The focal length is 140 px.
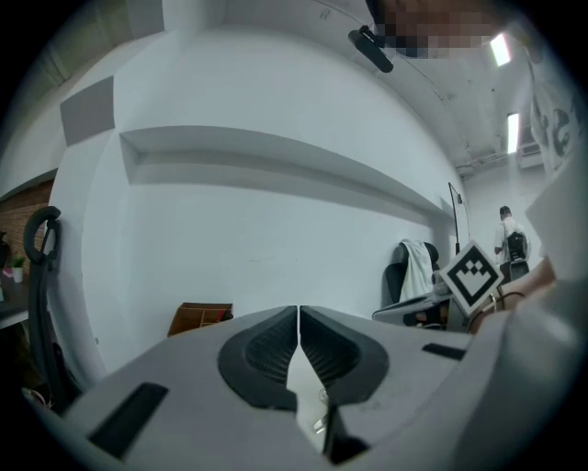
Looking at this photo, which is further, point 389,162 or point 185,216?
point 389,162

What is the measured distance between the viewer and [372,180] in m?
0.70

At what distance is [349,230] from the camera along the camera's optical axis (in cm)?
69.7

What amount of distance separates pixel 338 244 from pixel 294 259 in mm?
240

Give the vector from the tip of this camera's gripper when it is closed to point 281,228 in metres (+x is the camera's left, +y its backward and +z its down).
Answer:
(0.065, -0.462, -0.077)

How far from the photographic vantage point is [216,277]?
0.47 m

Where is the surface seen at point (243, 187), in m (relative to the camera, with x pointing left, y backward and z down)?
(0.214, -0.531, -0.193)

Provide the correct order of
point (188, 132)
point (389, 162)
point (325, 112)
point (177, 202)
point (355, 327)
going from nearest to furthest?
point (355, 327)
point (188, 132)
point (177, 202)
point (325, 112)
point (389, 162)

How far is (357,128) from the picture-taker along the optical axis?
0.57 meters

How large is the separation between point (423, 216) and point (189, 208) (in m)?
1.77

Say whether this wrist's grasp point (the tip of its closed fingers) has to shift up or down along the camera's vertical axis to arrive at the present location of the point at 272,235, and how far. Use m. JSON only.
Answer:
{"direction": "up", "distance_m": 0.051}

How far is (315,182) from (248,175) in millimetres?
317

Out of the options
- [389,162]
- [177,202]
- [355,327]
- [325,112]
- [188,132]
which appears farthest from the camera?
[389,162]

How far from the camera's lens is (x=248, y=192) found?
0.54 metres

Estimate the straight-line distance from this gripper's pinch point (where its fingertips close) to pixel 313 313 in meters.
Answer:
0.02

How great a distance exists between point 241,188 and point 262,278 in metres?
0.37

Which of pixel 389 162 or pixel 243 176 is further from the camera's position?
pixel 389 162

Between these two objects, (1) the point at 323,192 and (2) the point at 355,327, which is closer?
(2) the point at 355,327

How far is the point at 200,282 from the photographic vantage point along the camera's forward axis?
441 millimetres

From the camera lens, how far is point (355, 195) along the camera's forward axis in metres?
0.74

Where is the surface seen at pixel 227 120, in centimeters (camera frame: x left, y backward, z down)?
(23.1, -36.4, -38.9)

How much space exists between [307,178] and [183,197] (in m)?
0.55

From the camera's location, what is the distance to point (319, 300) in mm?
600

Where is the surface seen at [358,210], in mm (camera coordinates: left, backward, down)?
(-359, -737, -137)

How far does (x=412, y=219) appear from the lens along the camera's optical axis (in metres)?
0.98

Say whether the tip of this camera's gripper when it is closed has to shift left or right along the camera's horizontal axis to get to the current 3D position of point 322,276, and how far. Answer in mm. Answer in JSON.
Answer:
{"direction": "right", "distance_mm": 120}

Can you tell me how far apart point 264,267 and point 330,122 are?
68.7 cm
